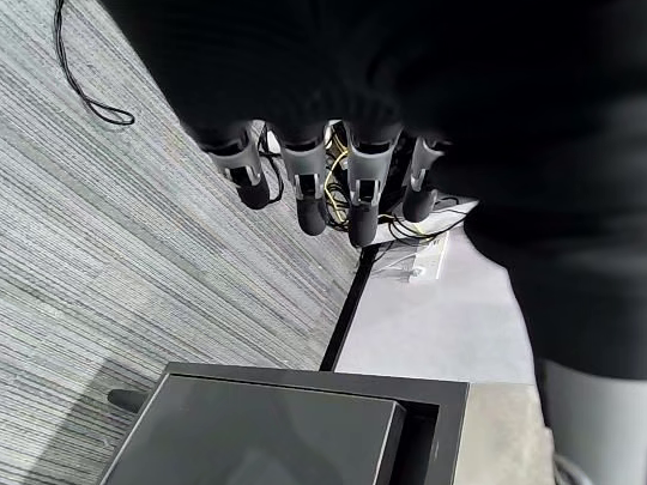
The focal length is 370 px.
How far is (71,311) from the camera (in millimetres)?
611

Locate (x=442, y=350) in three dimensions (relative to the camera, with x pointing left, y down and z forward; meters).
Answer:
(-0.247, 0.224, 0.742)

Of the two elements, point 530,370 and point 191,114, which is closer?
point 191,114

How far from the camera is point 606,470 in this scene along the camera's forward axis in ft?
0.241

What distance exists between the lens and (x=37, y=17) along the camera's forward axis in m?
0.624

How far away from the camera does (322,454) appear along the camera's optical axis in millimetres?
261

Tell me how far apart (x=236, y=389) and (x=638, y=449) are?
13.56 inches

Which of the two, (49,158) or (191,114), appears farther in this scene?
(49,158)

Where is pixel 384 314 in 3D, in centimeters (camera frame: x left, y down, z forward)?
(-14.7, 17.6, 89.0)

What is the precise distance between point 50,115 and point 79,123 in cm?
3.7

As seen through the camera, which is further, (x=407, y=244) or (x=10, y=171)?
(x=407, y=244)

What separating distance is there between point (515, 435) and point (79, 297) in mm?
654

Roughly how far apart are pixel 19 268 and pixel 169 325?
235mm

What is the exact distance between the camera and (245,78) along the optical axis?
0.074 m

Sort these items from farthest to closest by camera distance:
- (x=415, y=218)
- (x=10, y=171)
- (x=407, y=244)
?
1. (x=407, y=244)
2. (x=10, y=171)
3. (x=415, y=218)

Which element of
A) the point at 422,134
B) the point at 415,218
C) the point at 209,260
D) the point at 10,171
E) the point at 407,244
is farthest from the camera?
the point at 407,244

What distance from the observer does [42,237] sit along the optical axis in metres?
0.600

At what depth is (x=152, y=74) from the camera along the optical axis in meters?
0.081

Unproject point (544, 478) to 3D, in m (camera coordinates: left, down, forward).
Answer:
(-0.114, 0.122, 0.175)

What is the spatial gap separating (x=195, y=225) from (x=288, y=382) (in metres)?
0.518

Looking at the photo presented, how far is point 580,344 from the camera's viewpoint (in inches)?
2.36

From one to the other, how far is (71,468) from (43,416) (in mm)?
97

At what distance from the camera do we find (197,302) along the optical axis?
2.476ft
